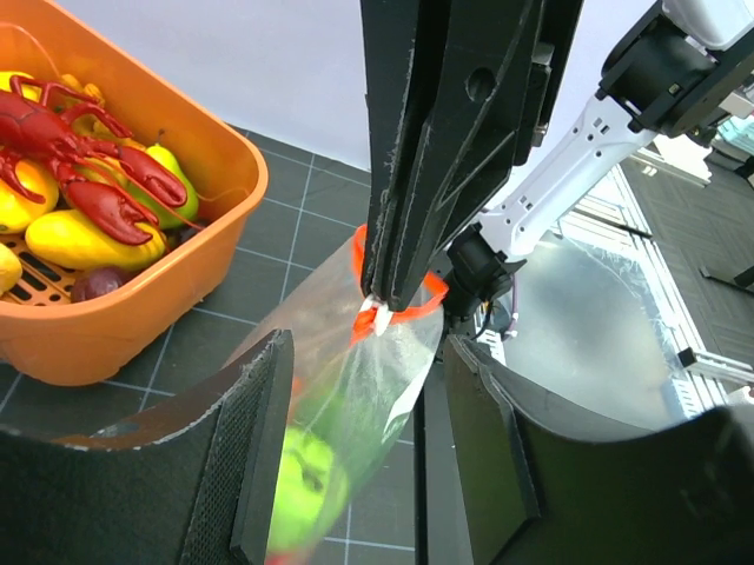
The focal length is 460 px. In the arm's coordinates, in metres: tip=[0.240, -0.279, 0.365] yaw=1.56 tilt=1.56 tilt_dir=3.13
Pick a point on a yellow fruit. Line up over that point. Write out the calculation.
Yellow fruit: at (64, 238)
Spot straight below the gripper: (345, 376)
Error right in the image ≈ -0.212 m
Error up in the image ≈ 0.230 m
Image right, in the arm's axes = (cos(yaw), sin(yaw)) = (cos(1.56), sin(1.56)) = (0.011, 1.000)
Image up, in the arm's axes = (-sin(yaw), cos(yaw)) = (-1.000, 0.011)
Move = error right × image right + error up × image up = -0.212 × (0.011, 1.000) + 0.230 × (-1.000, 0.011) = (-0.232, -0.209) m
New position = tip + move = (0.240, -0.279) + (-0.232, -0.209) = (0.008, -0.488) m
Length of the move = √((-0.232)² + (-0.209)²) = 0.312 m
Lined up to begin with (within 0.02 m)? 0.312 ≥ 0.02, so no
